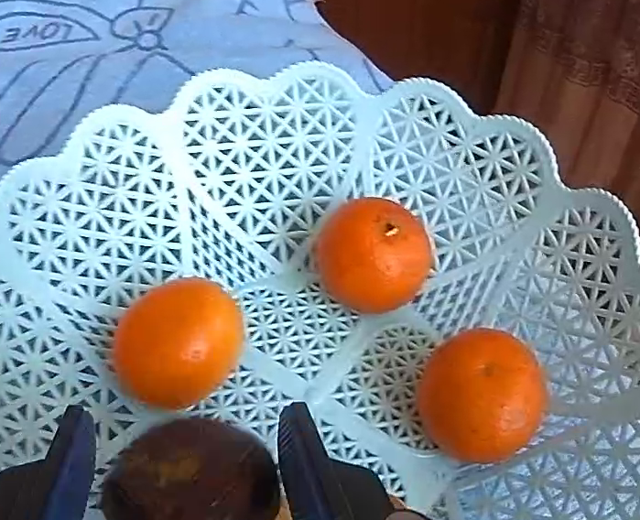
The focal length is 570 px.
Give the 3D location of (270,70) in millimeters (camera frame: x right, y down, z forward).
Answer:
(-23, -100, 285)

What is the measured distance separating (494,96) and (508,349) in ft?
4.332

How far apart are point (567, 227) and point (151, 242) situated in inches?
5.71

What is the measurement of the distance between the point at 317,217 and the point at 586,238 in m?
0.099

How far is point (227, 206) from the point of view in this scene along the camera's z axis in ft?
0.677

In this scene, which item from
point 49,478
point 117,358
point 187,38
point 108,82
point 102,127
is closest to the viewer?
point 49,478

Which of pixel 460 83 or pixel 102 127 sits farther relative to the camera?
pixel 460 83

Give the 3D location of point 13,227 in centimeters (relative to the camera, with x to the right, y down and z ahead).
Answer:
(-9.4, -1.1, 15.5)

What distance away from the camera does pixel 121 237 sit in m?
0.185

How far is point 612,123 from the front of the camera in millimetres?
850

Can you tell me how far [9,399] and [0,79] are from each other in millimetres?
226

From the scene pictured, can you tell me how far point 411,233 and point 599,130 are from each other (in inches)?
34.54

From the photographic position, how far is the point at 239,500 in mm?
115

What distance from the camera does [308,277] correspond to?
20.6 cm

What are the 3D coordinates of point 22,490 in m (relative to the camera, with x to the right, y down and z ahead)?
(-0.048, 0.039, 0.078)

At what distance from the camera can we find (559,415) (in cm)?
16.0

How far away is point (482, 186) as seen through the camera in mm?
199

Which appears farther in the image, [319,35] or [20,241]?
[319,35]

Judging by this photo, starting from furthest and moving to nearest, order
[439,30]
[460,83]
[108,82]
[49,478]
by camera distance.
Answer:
[460,83]
[439,30]
[108,82]
[49,478]

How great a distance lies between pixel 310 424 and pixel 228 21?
0.284m

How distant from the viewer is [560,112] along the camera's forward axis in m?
0.923

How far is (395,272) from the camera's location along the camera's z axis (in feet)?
0.585

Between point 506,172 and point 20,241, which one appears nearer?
point 20,241
